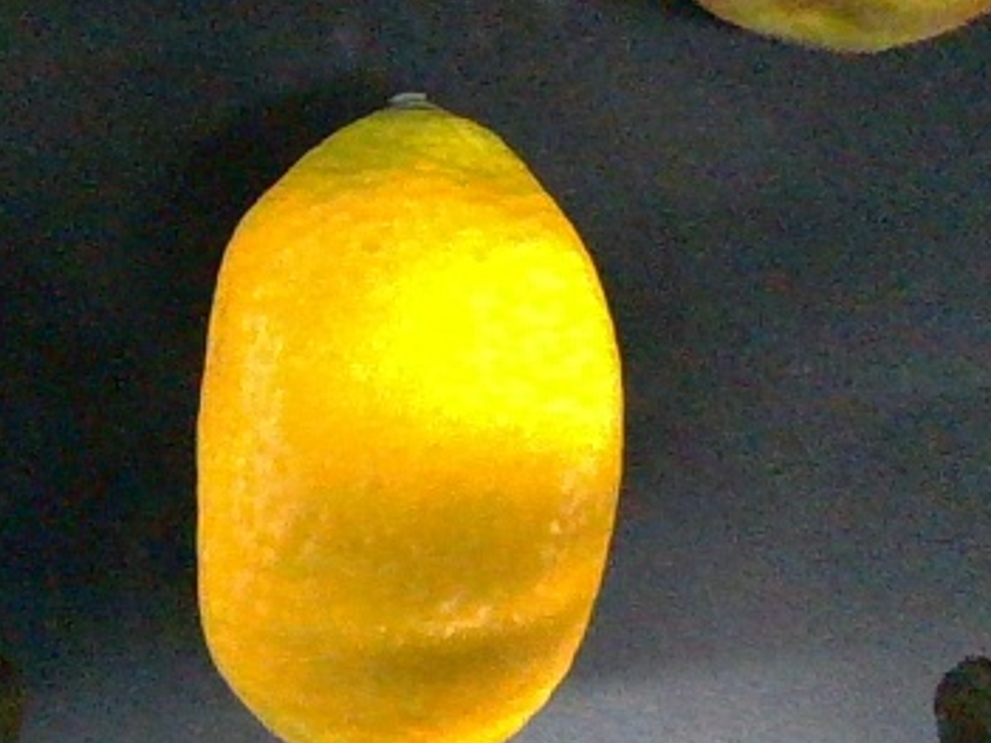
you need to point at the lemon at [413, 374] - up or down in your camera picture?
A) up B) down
A)
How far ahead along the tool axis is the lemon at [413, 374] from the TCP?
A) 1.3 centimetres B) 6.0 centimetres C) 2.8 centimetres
C)
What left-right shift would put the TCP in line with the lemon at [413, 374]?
0.4 centimetres left
